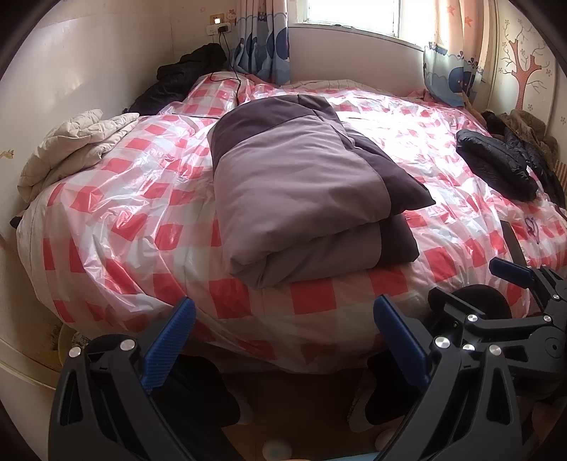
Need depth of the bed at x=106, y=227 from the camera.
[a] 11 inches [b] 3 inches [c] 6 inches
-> a
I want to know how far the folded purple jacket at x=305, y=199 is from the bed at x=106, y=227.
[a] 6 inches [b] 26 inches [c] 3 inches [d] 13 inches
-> d
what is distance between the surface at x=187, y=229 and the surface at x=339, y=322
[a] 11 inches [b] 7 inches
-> a
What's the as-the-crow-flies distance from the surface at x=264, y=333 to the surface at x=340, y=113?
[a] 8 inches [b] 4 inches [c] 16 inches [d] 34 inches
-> d
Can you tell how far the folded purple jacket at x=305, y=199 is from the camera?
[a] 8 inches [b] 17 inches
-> a
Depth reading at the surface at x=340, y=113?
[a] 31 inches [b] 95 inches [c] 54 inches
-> a
